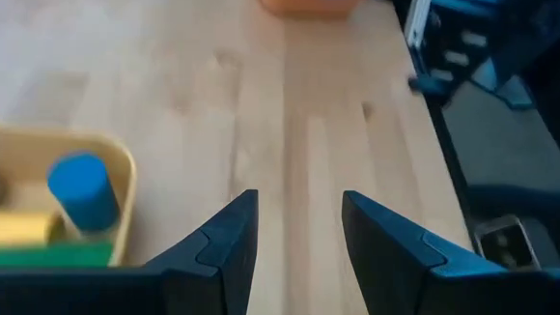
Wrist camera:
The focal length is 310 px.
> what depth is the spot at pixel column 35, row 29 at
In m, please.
0.302 m
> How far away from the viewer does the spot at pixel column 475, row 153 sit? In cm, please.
36.9 cm
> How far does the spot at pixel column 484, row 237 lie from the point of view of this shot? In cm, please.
28.6 cm
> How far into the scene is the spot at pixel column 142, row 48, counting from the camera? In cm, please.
32.4 cm
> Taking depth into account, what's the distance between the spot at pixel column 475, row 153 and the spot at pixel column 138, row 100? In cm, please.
37.3 cm
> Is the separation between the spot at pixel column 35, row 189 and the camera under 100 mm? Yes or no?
No
